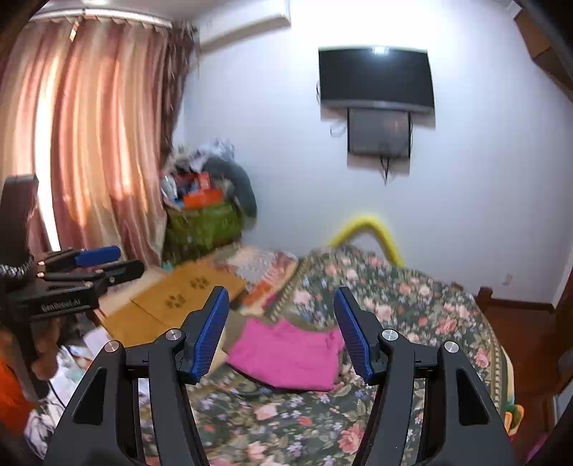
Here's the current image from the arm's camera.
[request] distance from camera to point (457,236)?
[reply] approximately 45.1 inches
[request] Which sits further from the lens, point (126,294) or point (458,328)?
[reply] point (126,294)
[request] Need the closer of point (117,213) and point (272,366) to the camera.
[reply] point (272,366)
